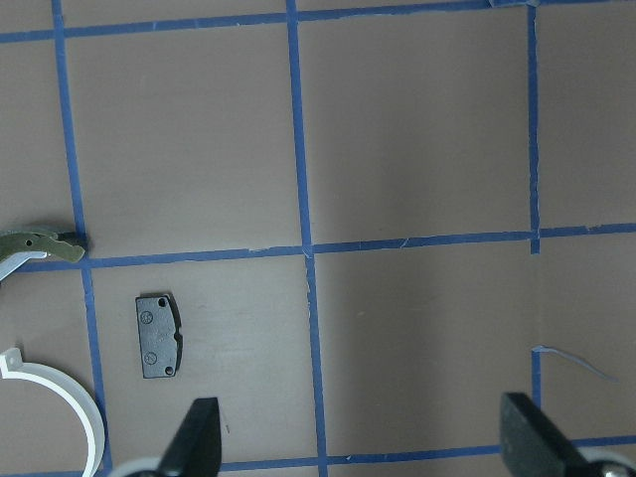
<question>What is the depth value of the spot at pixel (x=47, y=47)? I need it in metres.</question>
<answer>Approximately 0.472 metres.</answer>
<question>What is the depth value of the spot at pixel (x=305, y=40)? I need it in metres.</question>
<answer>Approximately 0.473 metres.</answer>
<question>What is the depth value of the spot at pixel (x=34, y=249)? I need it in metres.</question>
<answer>Approximately 0.473 metres.</answer>
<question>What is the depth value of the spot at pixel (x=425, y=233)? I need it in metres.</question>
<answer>Approximately 0.493 metres.</answer>
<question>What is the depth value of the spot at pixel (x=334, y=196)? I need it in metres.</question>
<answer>Approximately 0.489 metres.</answer>
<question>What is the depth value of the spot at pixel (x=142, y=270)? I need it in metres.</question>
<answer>Approximately 0.496 metres.</answer>
